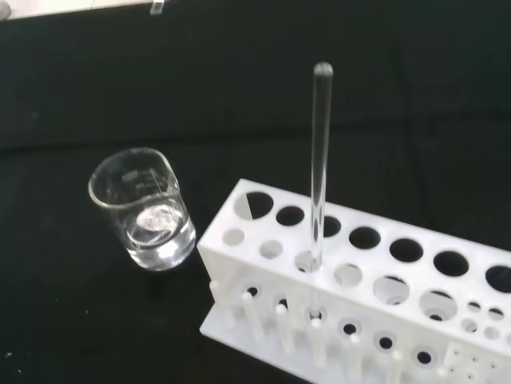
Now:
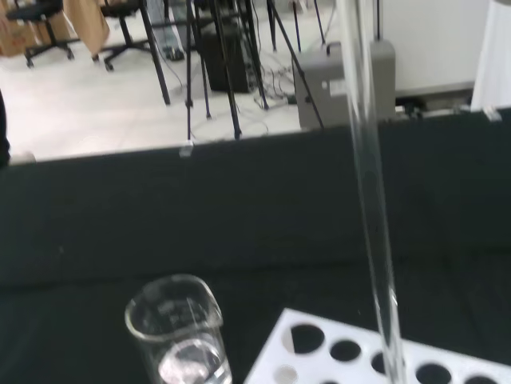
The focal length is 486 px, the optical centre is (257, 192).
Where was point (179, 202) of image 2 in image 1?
[148, 66]
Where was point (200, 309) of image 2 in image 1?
[162, 178]
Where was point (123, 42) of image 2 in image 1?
out of view
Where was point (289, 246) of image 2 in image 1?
[257, 112]
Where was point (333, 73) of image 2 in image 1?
out of view
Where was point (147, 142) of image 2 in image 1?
out of view
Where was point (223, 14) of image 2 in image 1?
out of view
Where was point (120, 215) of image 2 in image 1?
[89, 79]
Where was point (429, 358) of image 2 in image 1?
[363, 222]
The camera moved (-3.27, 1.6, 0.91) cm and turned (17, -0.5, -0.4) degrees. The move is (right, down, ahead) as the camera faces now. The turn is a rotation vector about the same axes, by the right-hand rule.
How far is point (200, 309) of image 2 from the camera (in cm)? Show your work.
Same point in image 1: (162, 178)
Lens distortion: small
With the camera's turn undone = (162, 178) rotated by (-17, 0.5, 0.4) degrees = (163, 325)
Shift in x = 163 - 200 = -37 px
Pixels from centre = 163 - 257 = -94 px
Depth = (focal length * move right - pixels from centre * move ahead) / shift = (486 * (-3.27) - (-94) * 0.91) / (-37) = (-1589.22 - (-85.54)) / (-37) = -1503.68 / (-37) = 40.6 cm
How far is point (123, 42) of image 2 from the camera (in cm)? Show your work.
Same point in image 1: out of view, so can't triangulate
Estimated depth: about 424.4 cm
